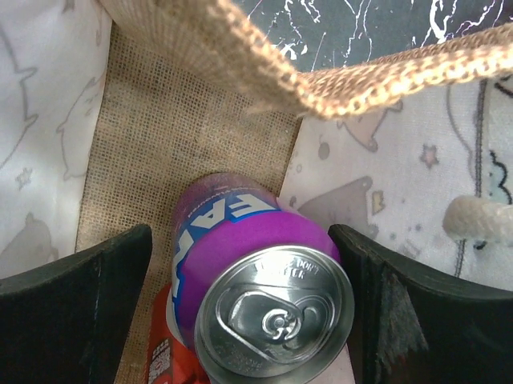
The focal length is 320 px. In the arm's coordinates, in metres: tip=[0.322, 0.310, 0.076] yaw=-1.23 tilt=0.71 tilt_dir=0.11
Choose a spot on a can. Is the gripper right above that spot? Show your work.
Can: pixel (268, 264)
Going straight down, the gripper lands at: (240, 230)
Gap right in the image ≈ -0.001 m
Gap up in the image ≈ 0.007 m, after correcting for the viewing angle (in raw pixels, the point is below the landing spot)
Image right, in the arm's axes = (cos(yaw), sin(yaw)) = (cos(-1.23), sin(-1.23)) = (0.334, -0.942)
Image up, in the arm's axes = (-sin(yaw), cos(yaw)) = (0.942, 0.334)
Move = gap right × image right + gap up × image up = -0.001 × (0.334, -0.942) + 0.007 × (0.942, 0.334) = (0.006, 0.003) m
New position = tip + move = (0.322, 0.310) + (0.006, 0.003) = (0.328, 0.313) m
Length of the move = √(0.006² + 0.003²) = 0.007 m
Lined up (within 0.02 m)? 0.007 < 0.02, so yes
